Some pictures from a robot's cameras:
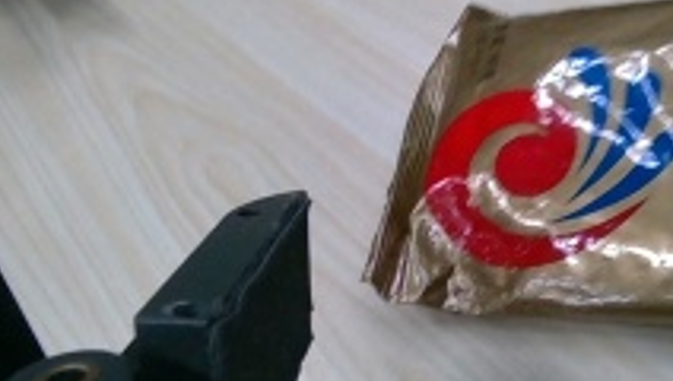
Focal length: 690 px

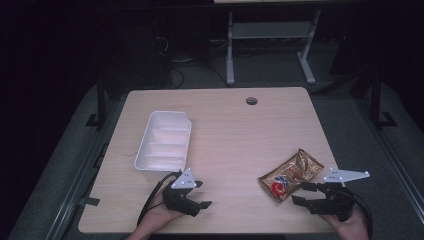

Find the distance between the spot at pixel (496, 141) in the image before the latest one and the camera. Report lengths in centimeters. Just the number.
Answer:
16.3
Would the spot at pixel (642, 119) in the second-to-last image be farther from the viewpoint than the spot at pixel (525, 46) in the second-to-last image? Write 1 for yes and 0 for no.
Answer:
0
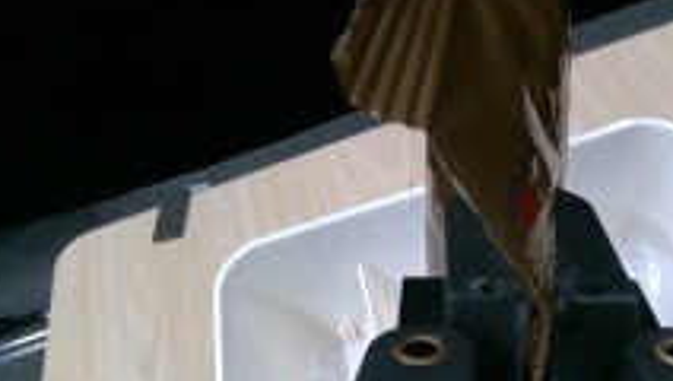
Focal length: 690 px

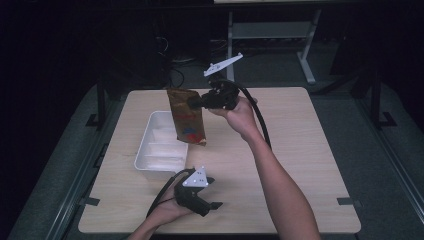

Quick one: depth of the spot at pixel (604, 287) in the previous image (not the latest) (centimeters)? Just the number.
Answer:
7.5
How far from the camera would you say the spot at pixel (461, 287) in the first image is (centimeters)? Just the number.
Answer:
15.7
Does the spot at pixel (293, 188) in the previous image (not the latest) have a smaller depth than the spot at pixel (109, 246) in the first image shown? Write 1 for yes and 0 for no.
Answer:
0
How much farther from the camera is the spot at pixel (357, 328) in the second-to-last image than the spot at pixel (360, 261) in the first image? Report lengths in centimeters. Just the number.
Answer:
20.6
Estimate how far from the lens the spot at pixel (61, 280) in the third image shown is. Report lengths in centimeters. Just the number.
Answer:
51.2
